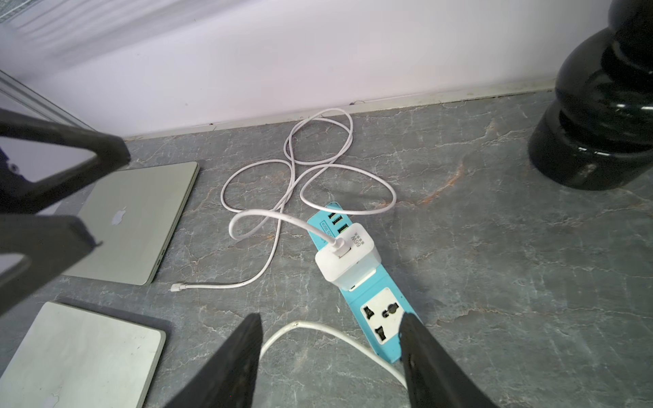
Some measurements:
Operator: What is the lateral distance, with direction, from the gripper tips to the white adapter block near (345, 269)? Use a full sentence.
Robot: The lateral move that lines the hand up with the white adapter block near (345, 269) is 14 mm right.
Operator: Is the blue power strip further left than the gripper is? Return a boolean.
Robot: False
Operator: Looking down the gripper's axis, how far ahead of the tips is the blue power strip? Use a full sentence.
Robot: The gripper's remaining advance to be level with the blue power strip is 96 mm.
Operator: How far forward until the jaws are level with the white adapter block near (345, 269)? Use a full sentence.
Robot: The approach depth from the fingertips to the white adapter block near (345, 269) is about 81 mm.
